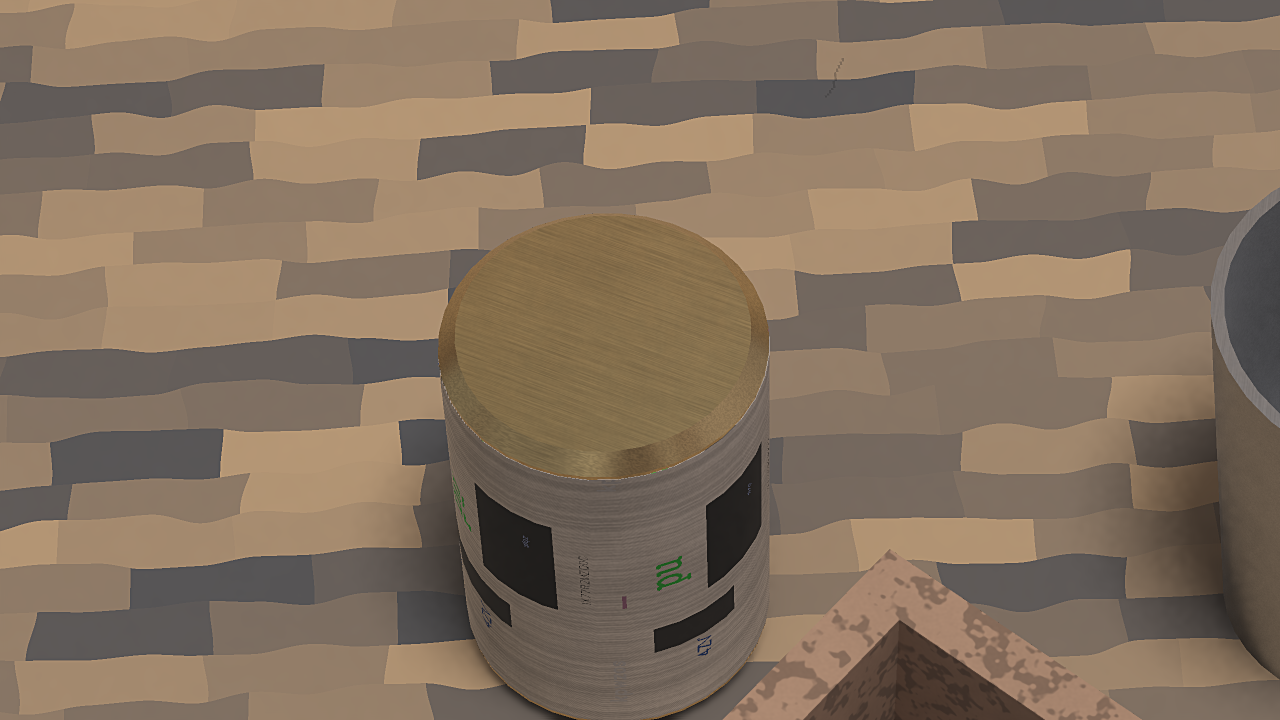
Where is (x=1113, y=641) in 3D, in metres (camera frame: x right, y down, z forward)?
(0.115, 0.068, 0.906)

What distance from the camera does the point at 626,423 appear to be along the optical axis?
2.670ft

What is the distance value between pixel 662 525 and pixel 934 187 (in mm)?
199

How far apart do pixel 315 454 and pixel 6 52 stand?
16.7 centimetres

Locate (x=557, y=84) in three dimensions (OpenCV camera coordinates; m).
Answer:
(-0.023, -0.075, 1.019)

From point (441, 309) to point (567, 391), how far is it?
0.160 m

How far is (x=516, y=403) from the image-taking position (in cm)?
81.8

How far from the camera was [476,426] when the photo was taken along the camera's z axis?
0.818m

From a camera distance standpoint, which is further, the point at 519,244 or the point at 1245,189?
the point at 1245,189

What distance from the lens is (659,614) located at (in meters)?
0.857

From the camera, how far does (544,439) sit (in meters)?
0.812

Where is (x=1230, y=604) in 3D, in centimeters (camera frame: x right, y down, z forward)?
(14.3, 5.9, 90.2)

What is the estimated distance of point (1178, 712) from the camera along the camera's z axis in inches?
35.19

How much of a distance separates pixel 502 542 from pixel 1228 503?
0.168 meters

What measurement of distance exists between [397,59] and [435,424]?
0.125 meters

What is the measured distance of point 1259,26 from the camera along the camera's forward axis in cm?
102.5

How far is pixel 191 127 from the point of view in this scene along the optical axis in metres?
1.014

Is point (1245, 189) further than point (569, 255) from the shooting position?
Yes

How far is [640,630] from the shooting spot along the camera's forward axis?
860 mm

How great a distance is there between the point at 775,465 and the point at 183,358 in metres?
0.157

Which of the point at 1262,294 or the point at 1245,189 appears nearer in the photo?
the point at 1262,294
